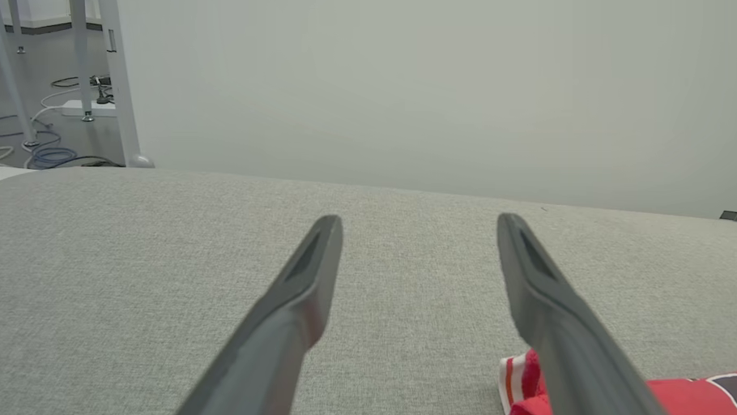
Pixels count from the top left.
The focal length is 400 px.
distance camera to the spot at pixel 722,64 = 58 cm
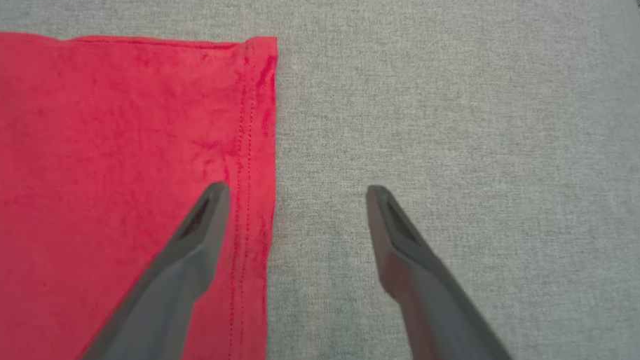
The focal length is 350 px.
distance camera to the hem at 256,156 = 17 cm
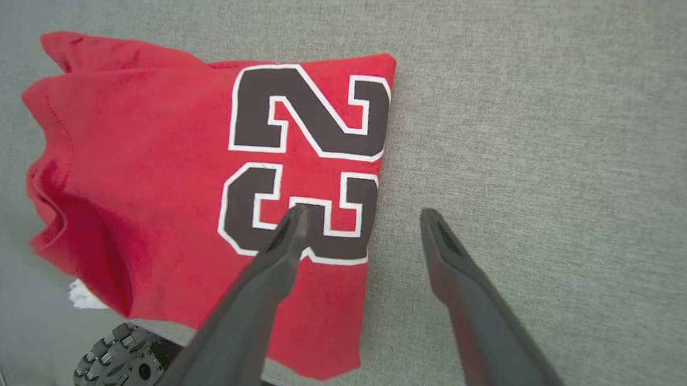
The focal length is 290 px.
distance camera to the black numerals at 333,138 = 13 cm
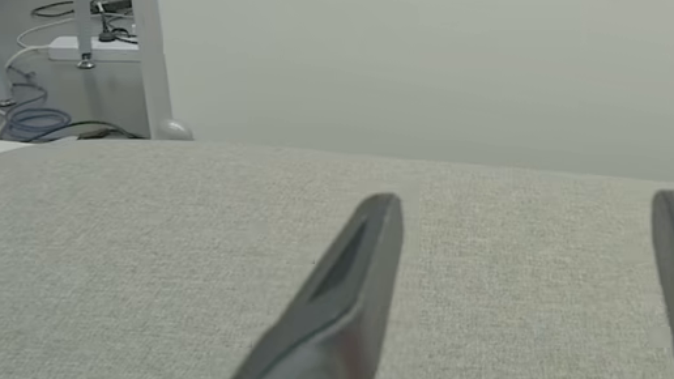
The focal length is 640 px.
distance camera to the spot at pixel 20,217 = 43 cm
